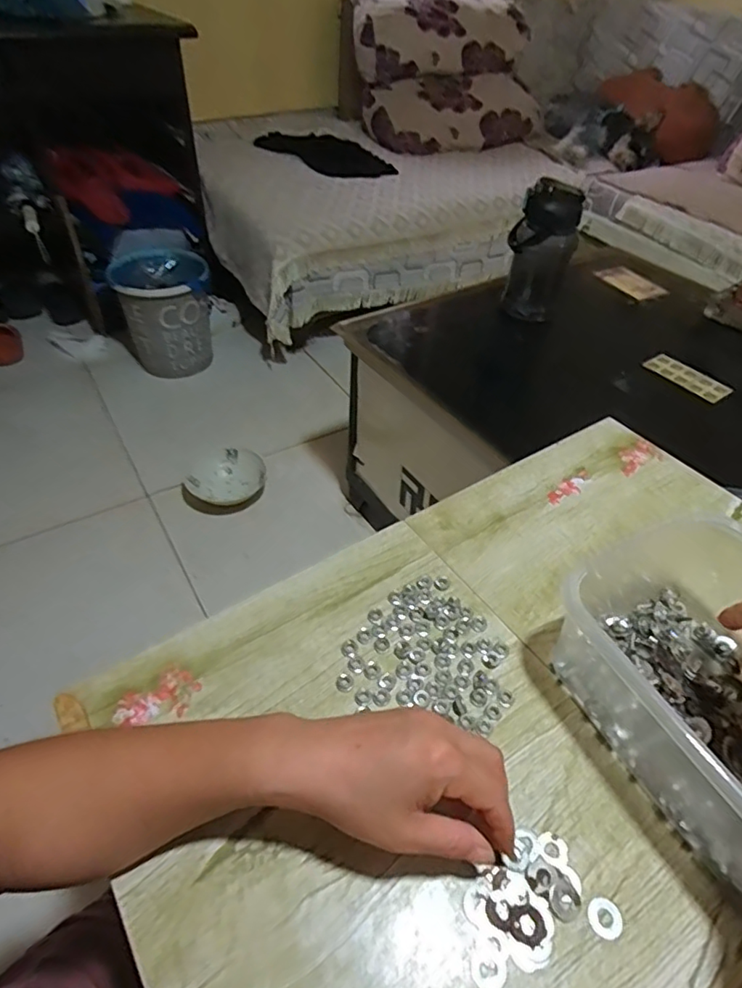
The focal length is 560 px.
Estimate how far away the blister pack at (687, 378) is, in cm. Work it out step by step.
Edges: (649, 359), (725, 398)
True size ≈ 13.9 cm
Apparent size = √((725 - 649)² + (398 - 359)²) = 85 px
Depth = focal length × true size / apparent size = 560 × 13.9 / 85 = 91.6 cm
